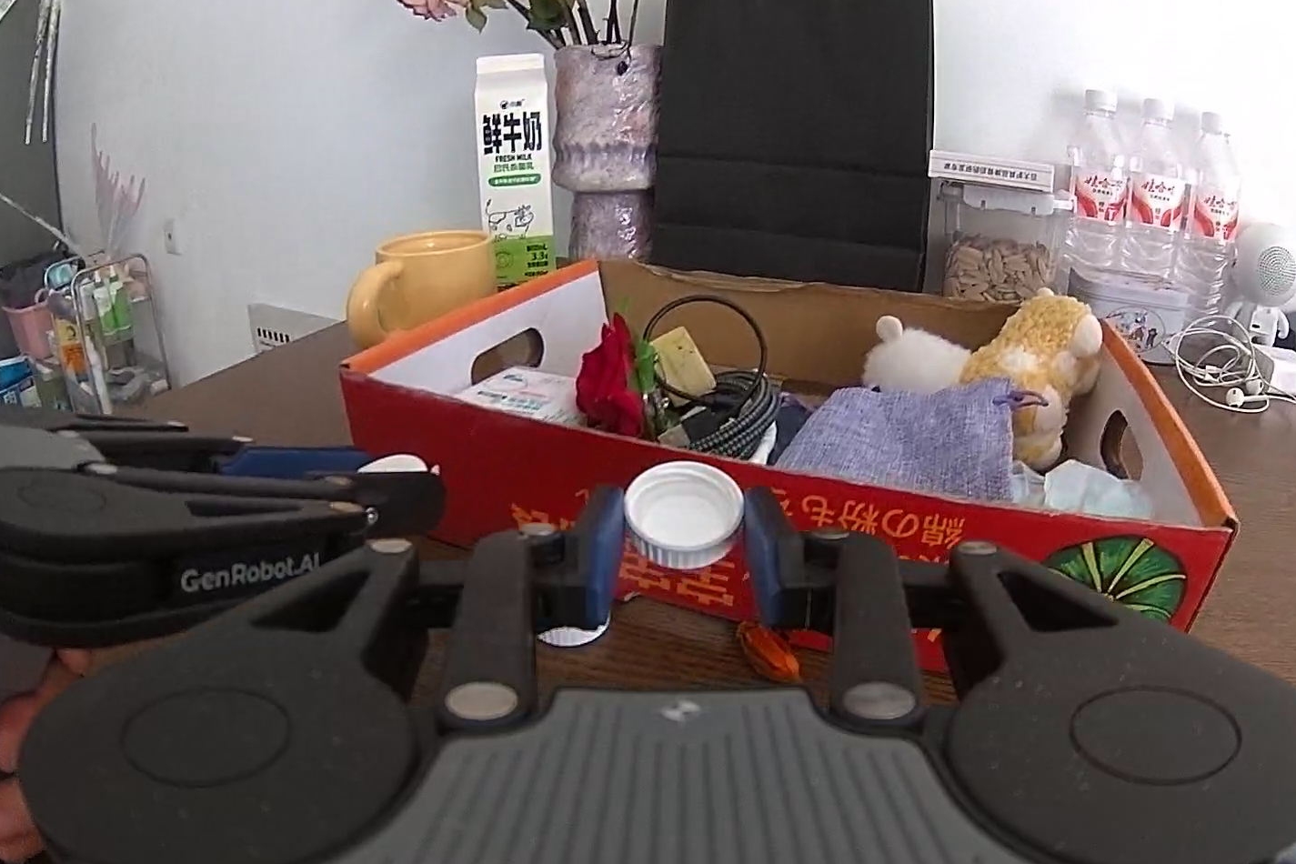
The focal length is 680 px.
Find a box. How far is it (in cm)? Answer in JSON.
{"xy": [512, 123], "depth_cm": 61.4}
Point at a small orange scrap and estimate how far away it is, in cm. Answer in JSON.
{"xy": [765, 648], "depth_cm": 19.9}
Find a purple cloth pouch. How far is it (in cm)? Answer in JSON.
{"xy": [937, 443], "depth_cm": 25.9}
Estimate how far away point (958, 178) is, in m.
0.466
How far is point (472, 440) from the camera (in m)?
0.228
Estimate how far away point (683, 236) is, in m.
0.640
